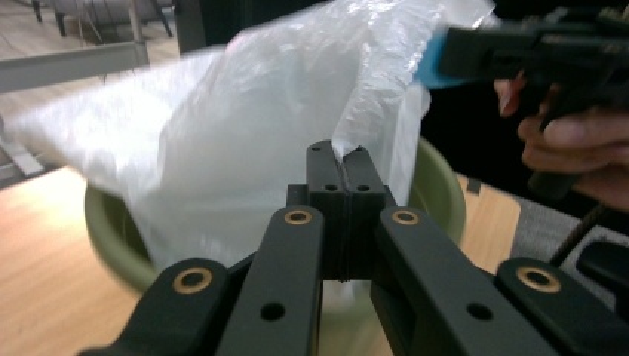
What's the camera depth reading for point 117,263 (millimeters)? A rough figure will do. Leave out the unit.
148
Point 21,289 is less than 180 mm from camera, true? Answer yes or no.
no
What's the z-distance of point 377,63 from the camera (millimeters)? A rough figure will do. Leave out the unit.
130
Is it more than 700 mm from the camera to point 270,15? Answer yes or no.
yes
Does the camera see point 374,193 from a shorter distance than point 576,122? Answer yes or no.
yes
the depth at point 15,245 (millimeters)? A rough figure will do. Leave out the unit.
367
